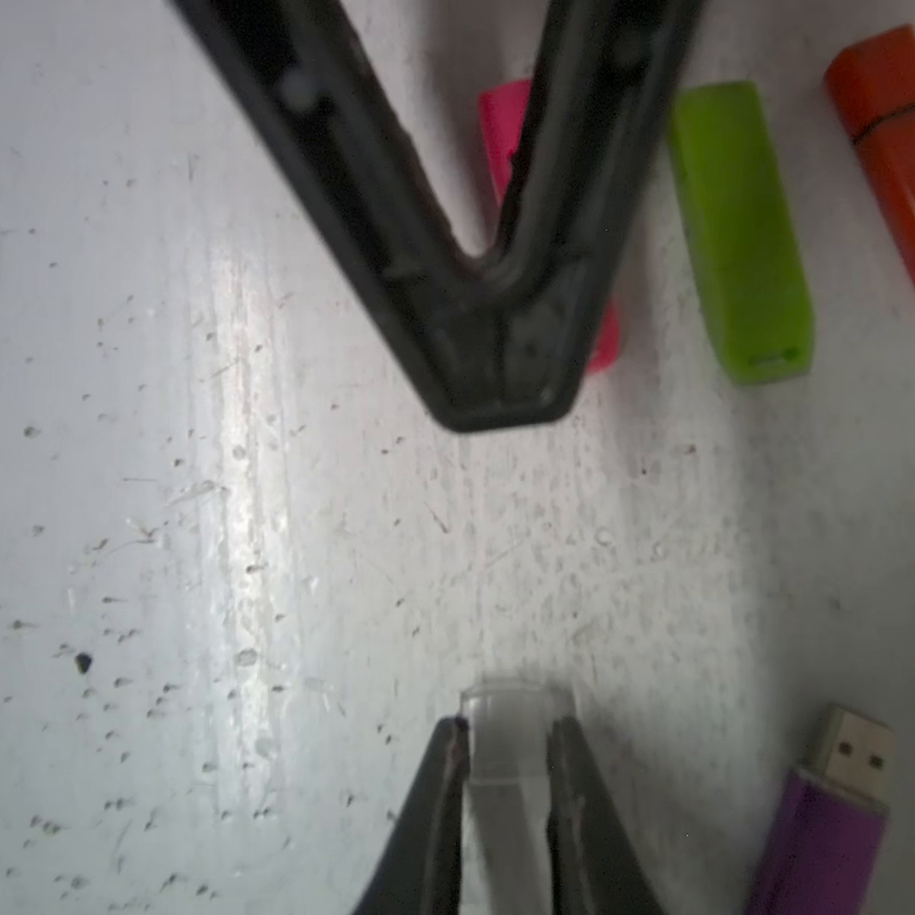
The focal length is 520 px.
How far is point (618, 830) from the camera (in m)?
0.069
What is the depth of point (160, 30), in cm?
11.5
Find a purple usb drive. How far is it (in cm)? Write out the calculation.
Location: (823, 843)
Edges: (779, 806), (881, 837)
Apparent size = sqrt((881 - 779)^2 + (837 - 806)^2) = 107 px
Actual size ≈ 1.9 cm
Depth = focal length * actual size / apparent size = 520 * 1.9 / 107 = 9.2 cm
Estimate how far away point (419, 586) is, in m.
0.105
